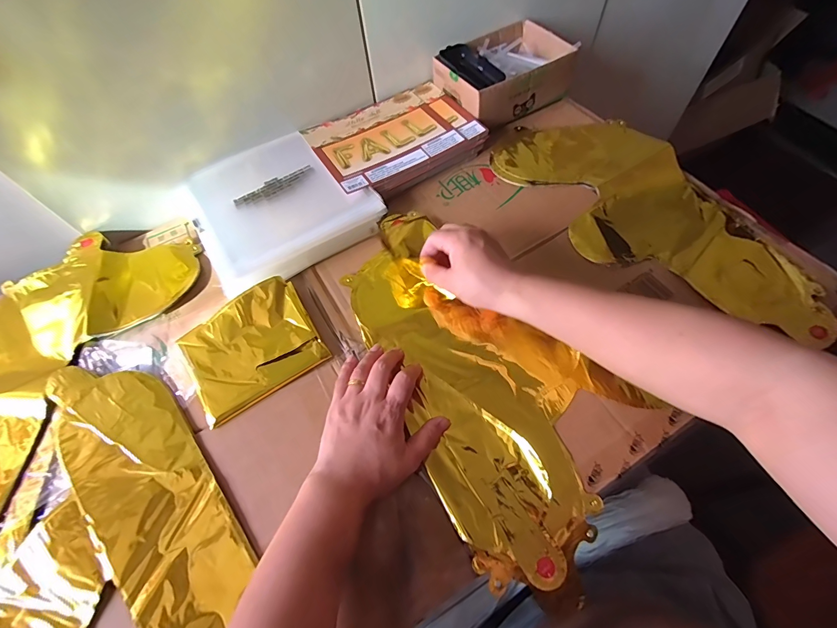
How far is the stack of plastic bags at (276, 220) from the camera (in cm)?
49.9
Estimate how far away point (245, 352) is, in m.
0.408
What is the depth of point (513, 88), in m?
0.571
